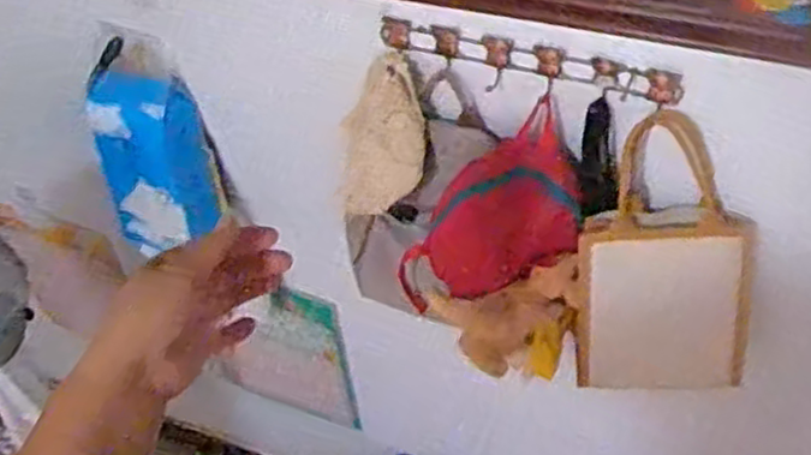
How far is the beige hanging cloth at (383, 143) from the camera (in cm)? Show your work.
Opposite edges: (386, 49), (380, 215)
Physical size ≈ 25.5 cm
Size in the image = √((386 − 380)² + (215 − 49)²) = 166 px
Focal length ≈ 880 px
Depth = focal length × physical size ÷ size in the image = 880 × 25.5 ÷ 166 = 135.2 cm
